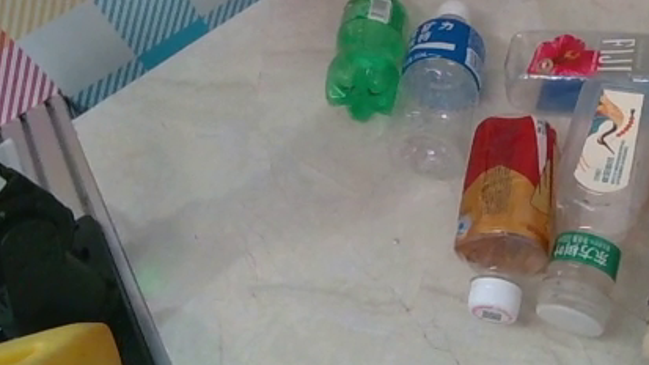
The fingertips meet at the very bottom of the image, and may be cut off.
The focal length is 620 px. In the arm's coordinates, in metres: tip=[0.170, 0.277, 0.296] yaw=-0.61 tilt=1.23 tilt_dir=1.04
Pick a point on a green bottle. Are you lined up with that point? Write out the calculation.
Green bottle: pixel (363, 76)
Going straight down, the gripper lands: below the image
Error right in the image: about -0.097 m
Error up in the image: about 0.333 m
Image right, in the arm's axes = (cos(yaw), sin(yaw)) = (cos(-0.61), sin(-0.61)) = (0.820, -0.573)
Image up, in the arm's axes = (-sin(yaw), cos(yaw)) = (0.573, 0.820)
Move = error right * image right + error up * image up = -0.097 * (0.820, -0.573) + 0.333 * (0.573, 0.820) = (0.111, 0.329) m
Target = tip + move = (0.170, 0.277) + (0.111, 0.329) = (0.281, 0.606) m
Length of the move = sqrt(0.111^2 + 0.329^2) = 0.347 m
Lined up (within 0.02 m)? 0.347 >= 0.02, so no
